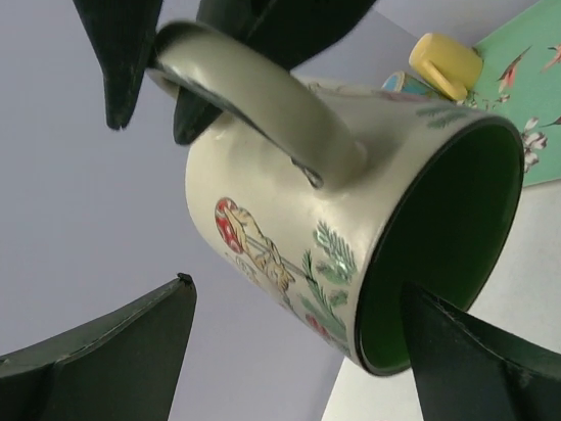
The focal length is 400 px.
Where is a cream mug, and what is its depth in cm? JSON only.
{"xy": [338, 194], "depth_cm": 11.8}
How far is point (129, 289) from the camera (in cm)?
60.5
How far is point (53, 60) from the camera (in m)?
0.550
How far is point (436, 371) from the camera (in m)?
0.108
